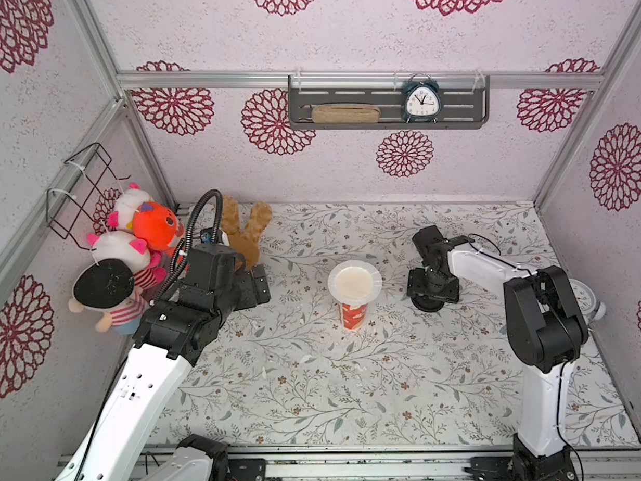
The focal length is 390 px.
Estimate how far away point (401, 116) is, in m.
0.951
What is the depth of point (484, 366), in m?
0.909
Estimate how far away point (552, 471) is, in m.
0.659
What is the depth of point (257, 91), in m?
0.993
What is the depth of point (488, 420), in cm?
83.1
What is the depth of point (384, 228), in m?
1.184
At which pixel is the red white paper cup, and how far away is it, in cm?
(353, 317), 89.9 cm
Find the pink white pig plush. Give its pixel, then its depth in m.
(143, 263), 0.889 m
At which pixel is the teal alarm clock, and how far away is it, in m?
(421, 101), 0.914 m
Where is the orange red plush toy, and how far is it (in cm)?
(161, 228), 94.7 cm
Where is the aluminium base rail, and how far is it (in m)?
(605, 476), 0.772 m
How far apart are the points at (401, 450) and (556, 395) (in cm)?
35.3
